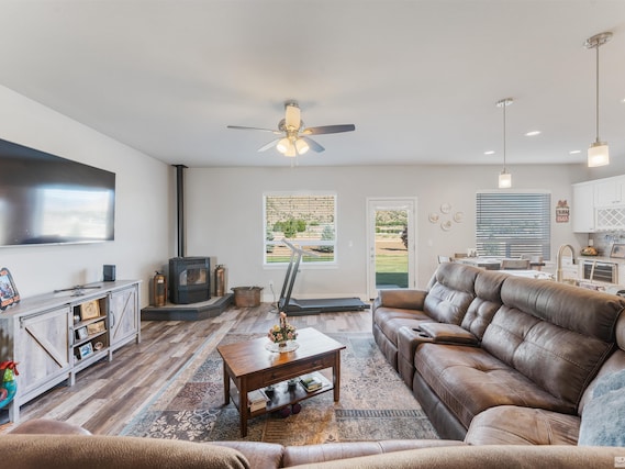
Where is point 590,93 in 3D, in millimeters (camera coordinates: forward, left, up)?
(2773, -2701, 1369)

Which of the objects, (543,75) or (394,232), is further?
(394,232)

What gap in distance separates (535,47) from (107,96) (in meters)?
3.67

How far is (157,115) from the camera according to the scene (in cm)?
317

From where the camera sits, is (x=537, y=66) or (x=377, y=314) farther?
(x=377, y=314)

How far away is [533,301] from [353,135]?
2814 millimetres

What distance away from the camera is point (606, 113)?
3.26 m

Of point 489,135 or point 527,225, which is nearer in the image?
point 489,135

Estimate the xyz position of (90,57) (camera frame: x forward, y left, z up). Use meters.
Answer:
(2.10, 1.69, 1.35)

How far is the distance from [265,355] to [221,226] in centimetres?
405

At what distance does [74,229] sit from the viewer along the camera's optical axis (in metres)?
3.07

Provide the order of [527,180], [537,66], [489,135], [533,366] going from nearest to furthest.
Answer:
1. [533,366]
2. [537,66]
3. [489,135]
4. [527,180]

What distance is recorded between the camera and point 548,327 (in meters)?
1.97

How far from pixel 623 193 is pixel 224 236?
729cm

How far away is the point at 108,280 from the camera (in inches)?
140

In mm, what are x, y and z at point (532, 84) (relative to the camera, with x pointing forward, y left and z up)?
(2578, -1992, 1368)

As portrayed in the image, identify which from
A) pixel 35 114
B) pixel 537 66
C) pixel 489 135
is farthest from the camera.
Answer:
pixel 489 135

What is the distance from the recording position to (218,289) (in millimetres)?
5579

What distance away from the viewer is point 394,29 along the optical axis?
1840 mm

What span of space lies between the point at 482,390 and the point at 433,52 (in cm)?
232

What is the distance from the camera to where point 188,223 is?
5.80 m

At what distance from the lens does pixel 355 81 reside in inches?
97.9

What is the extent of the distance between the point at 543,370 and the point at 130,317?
13.5 feet
